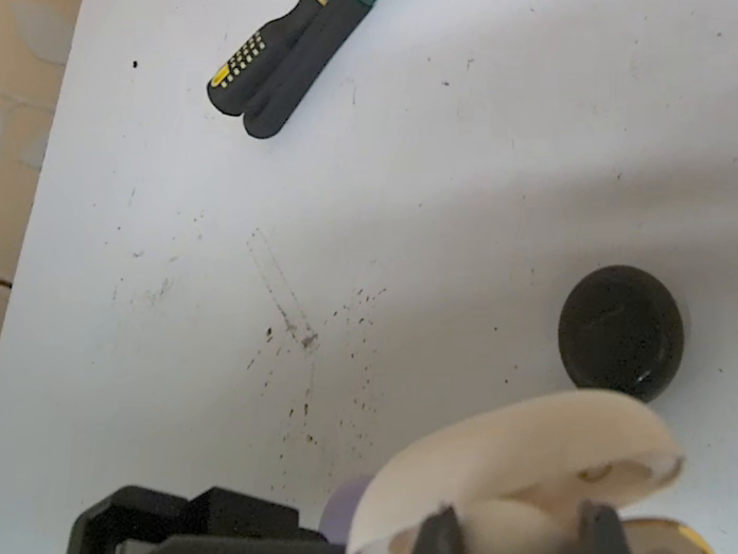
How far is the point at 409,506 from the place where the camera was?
11.5 centimetres

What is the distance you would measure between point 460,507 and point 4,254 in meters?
0.688

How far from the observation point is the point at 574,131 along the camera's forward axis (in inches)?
12.02

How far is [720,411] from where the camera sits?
248 millimetres

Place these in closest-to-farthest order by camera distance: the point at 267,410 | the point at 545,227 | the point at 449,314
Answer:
1. the point at 545,227
2. the point at 449,314
3. the point at 267,410

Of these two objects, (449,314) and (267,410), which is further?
(267,410)

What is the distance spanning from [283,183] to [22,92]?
398mm

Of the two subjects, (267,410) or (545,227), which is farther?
(267,410)

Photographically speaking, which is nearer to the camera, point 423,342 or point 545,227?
point 545,227

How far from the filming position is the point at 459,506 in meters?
0.110

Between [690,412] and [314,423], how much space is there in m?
0.194

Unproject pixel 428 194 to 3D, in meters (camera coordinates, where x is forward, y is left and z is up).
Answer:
(0.359, -0.032, 0.039)

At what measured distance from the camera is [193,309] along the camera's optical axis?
475 mm

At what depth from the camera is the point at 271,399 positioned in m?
0.413

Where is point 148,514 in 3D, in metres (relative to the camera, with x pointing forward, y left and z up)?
(0.180, 0.045, -0.046)

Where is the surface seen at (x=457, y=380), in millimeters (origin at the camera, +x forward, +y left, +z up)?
(331, -43, -42)

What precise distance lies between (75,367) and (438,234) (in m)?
0.311

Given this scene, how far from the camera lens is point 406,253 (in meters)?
0.363

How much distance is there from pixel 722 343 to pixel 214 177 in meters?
0.339

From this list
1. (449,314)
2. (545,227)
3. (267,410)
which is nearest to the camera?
(545,227)

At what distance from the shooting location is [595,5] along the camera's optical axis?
307 mm

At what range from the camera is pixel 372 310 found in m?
0.372

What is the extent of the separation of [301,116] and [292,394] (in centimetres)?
15.1
